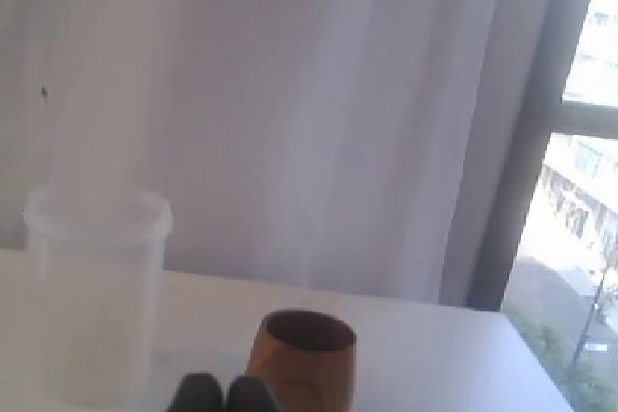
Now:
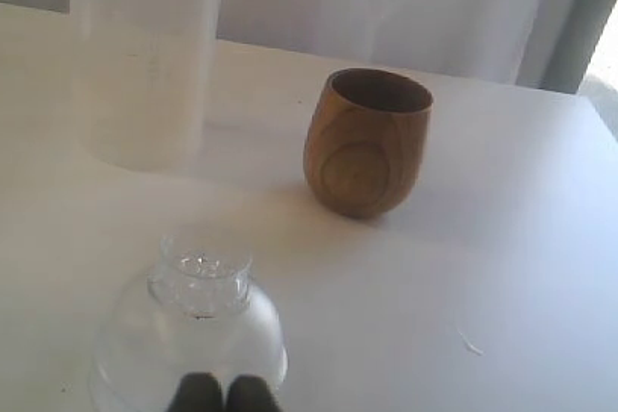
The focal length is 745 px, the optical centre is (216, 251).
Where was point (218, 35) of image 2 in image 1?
[165, 270]
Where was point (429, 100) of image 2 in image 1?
[353, 338]
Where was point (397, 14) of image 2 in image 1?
[327, 241]
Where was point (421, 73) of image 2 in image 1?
[351, 297]
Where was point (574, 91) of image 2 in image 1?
[499, 293]
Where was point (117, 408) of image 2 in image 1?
out of view
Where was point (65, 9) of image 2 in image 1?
[23, 249]
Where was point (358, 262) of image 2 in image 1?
out of view
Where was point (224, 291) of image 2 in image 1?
out of view
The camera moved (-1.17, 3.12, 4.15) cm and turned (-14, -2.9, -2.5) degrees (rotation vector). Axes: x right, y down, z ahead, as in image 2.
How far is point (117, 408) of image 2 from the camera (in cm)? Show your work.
In image 1: out of view, so can't triangulate
Depth: about 32.7 cm
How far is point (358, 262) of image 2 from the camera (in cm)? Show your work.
In image 1: out of view, so can't triangulate
Depth: about 44.5 cm
